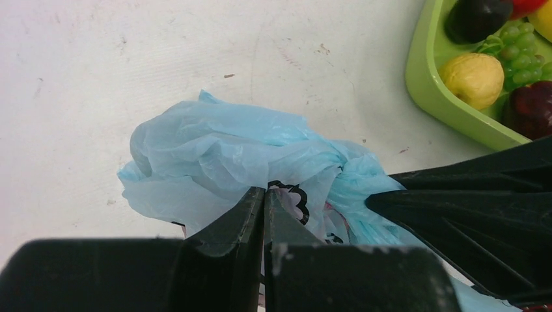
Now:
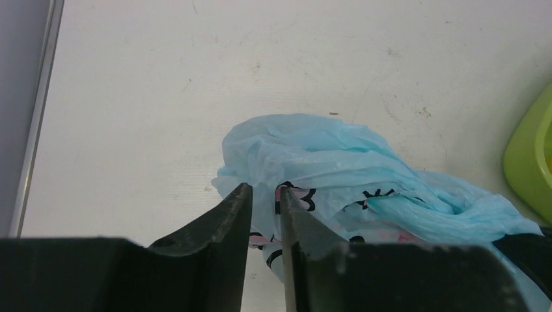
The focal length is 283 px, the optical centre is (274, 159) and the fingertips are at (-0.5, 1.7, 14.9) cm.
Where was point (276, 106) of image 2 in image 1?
[162, 85]
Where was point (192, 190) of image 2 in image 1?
[93, 210]
